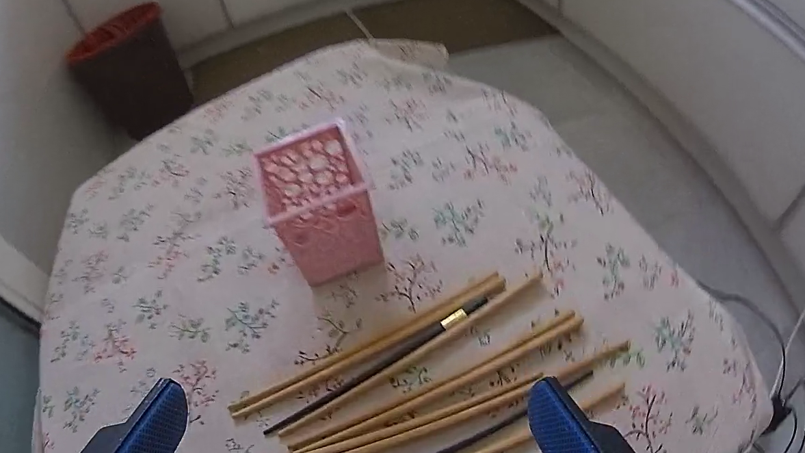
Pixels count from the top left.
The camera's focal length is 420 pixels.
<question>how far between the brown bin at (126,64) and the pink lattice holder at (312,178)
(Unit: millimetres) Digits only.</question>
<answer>756</answer>
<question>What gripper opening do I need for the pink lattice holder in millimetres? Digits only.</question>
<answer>69</answer>
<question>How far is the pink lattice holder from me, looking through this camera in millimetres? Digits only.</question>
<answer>335</answer>
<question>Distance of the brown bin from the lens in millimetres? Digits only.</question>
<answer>766</answer>
